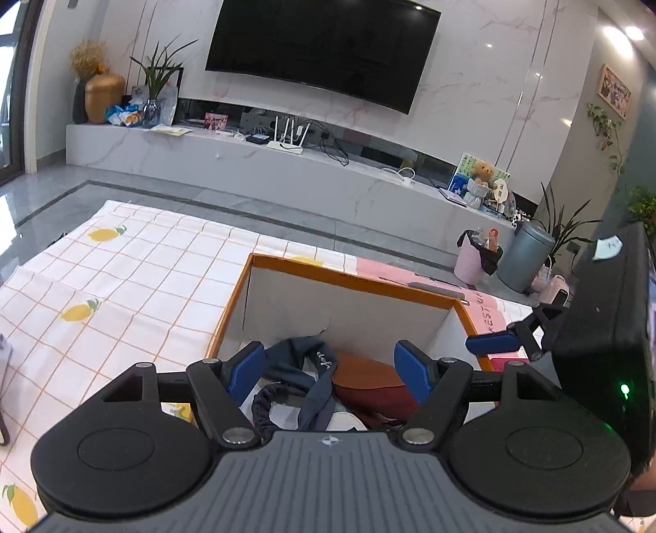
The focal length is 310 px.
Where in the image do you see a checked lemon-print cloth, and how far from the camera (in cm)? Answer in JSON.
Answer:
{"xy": [123, 287], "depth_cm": 32.8}

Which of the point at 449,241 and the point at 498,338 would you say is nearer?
the point at 498,338

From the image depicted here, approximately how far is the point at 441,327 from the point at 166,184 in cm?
169.6

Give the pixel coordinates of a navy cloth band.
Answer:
[315,369]

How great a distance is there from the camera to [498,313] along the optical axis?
51.0cm

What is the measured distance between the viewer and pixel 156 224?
1.501 feet

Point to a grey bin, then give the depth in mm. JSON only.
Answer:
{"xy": [525, 254], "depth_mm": 1508}

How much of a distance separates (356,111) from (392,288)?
1.59m

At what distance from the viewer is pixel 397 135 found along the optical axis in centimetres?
162.4

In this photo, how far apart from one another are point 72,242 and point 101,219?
0.08 m

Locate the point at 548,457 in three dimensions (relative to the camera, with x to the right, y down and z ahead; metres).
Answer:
(0.044, 0.036, 0.042)

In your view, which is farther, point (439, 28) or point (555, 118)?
point (555, 118)

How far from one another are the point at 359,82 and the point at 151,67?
48.00 inches

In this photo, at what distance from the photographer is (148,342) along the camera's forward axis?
0.28 m

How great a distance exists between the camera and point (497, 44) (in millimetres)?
1214

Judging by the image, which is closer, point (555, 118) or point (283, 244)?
point (283, 244)

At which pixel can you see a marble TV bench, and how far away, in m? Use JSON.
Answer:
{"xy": [287, 164], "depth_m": 1.507}

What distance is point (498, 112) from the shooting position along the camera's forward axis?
4.805 feet

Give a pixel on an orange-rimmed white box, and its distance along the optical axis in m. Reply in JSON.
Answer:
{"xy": [352, 283], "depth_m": 0.285}

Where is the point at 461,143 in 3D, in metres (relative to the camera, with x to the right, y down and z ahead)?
(0.805, -0.804, 1.609)

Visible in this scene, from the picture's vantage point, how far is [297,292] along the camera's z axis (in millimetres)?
289

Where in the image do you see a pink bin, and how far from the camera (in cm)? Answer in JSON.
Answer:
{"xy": [471, 258], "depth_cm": 139.8}

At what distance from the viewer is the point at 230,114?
1592mm
